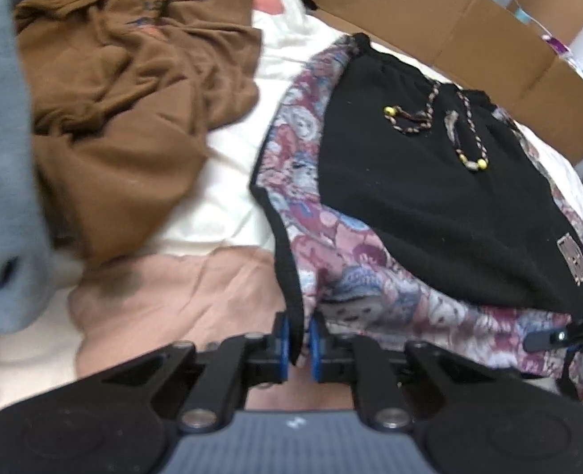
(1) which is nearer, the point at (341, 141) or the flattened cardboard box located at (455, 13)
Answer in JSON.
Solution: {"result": "point at (341, 141)"}
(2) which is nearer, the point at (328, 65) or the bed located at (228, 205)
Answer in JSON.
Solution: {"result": "bed located at (228, 205)"}
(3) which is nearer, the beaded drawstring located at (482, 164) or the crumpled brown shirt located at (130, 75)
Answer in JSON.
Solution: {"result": "crumpled brown shirt"}
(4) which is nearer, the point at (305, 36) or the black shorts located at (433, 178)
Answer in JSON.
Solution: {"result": "black shorts located at (433, 178)"}
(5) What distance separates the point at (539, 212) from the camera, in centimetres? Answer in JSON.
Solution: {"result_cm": 37.5}
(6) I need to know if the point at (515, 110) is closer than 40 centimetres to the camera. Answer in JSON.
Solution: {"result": false}
